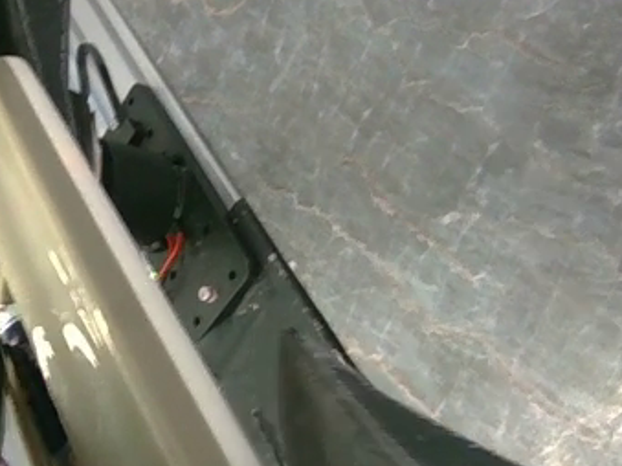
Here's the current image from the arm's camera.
Q1. whats closer to the camera the surface at (353,204) or the surface at (303,421)
A1. the surface at (303,421)

Q2. whats closer to the camera the surface at (85,230) or the surface at (534,144)
A2. the surface at (85,230)

Q3. How far does the camera sit from the surface at (422,334)? (Unit: centimetres) Round it.
A3. 38 centimetres

